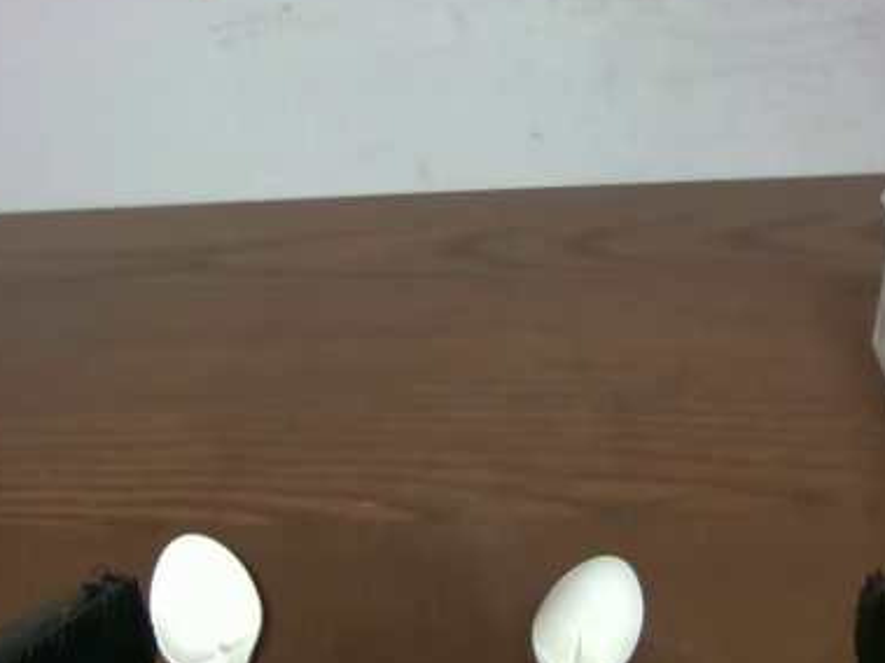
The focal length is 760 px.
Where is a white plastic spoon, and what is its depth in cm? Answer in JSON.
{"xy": [204, 596], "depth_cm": 28.6}
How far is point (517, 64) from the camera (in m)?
0.544
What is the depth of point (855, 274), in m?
0.478
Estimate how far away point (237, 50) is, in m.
0.540
